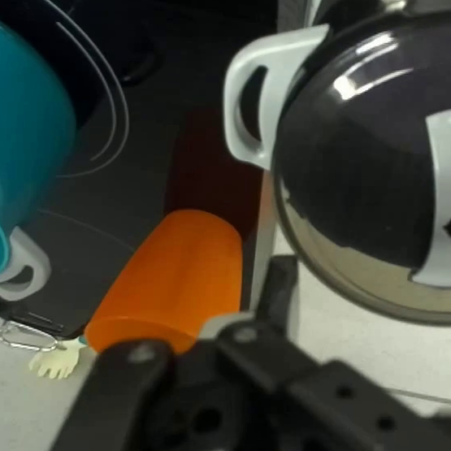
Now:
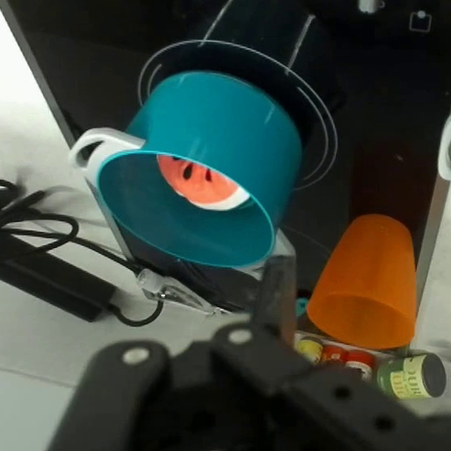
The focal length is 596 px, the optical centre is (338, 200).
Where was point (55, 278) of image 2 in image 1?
out of view
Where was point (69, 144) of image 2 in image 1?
out of view
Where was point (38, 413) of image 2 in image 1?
out of view
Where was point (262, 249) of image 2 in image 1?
out of view
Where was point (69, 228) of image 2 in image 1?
out of view
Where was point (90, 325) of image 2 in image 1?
out of view
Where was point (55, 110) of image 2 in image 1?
out of view
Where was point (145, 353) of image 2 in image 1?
on the gripper
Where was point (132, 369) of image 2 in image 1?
on the gripper
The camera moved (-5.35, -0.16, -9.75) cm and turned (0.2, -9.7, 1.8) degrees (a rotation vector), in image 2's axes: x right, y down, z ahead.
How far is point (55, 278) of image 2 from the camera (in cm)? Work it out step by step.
Same point in image 1: out of view, so can't triangulate
Depth by eye ≈ 66.2 cm
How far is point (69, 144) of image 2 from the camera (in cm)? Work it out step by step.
Same point in image 1: out of view, so can't triangulate
Depth by eye ≈ 48.4 cm
